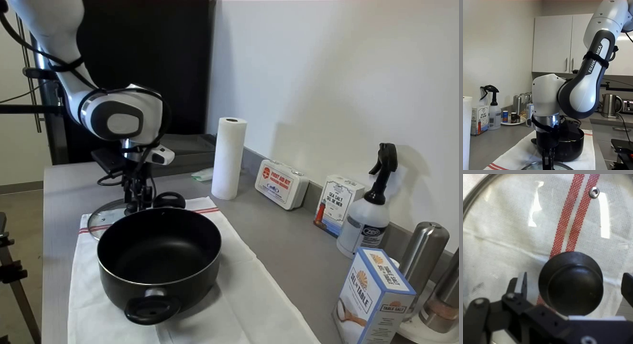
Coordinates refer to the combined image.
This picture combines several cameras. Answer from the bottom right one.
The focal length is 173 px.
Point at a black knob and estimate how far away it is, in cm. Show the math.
Position in the image: (574, 287)
Endpoints: (538, 284), (603, 282)
Apparent size = sqrt((603 - 538)^2 + (284 - 282)^2) = 65 px
Real size: about 5.6 cm
Distance from the camera = focal length * real size / apparent size = 173 * 5.6 / 65 = 14.9 cm
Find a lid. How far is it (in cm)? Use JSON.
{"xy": [536, 240], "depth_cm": 18.9}
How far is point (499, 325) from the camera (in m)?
0.113
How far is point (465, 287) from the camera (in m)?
0.199
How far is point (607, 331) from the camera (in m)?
0.088
